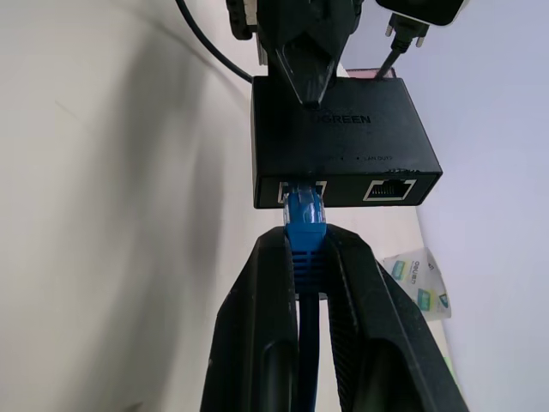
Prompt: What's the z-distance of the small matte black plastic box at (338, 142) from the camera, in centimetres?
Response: Approx. 11.5 cm.

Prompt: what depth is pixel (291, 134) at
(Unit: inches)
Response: Approx. 4.4 in.

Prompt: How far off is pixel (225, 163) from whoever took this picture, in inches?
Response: Approx. 9.5 in.

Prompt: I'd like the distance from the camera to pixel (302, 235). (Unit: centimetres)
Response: Approx. 9.1 cm.

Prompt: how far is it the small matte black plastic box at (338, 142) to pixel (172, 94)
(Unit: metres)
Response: Approx. 0.144 m.

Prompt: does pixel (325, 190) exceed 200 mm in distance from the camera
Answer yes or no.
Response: No.

